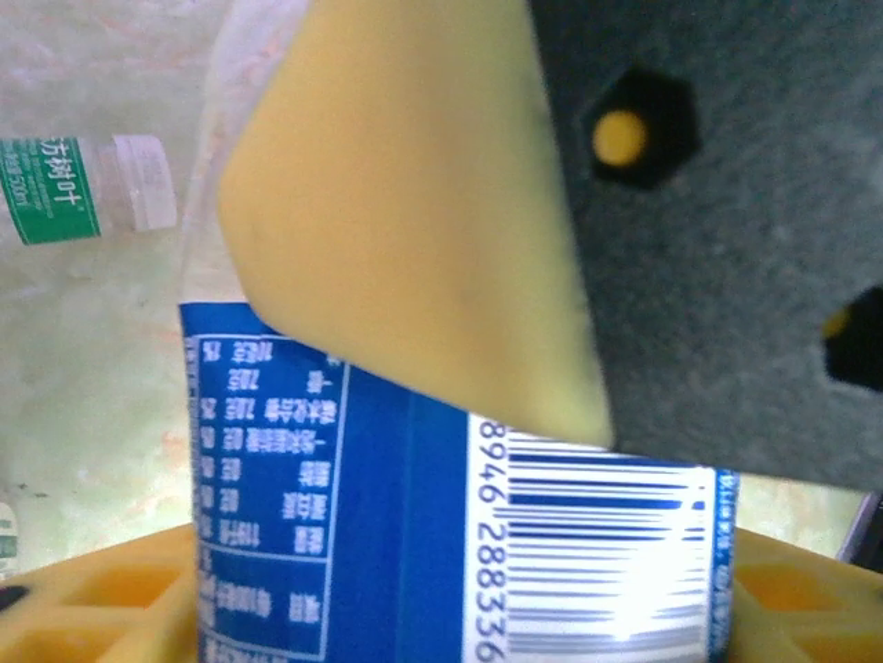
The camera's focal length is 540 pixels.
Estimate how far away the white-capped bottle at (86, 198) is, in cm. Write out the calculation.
Real size ≈ 3.9 cm
Edge pixels: (85, 139), (88, 237)
Size in the image = √((88 - 85)² + (237 - 139)²) = 98 px
Depth = focal length · real size / size in the image = 540 · 3.9 / 98 = 21.5 cm
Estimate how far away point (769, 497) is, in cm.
33.0
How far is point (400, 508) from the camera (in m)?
0.055
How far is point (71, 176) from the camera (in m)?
0.207
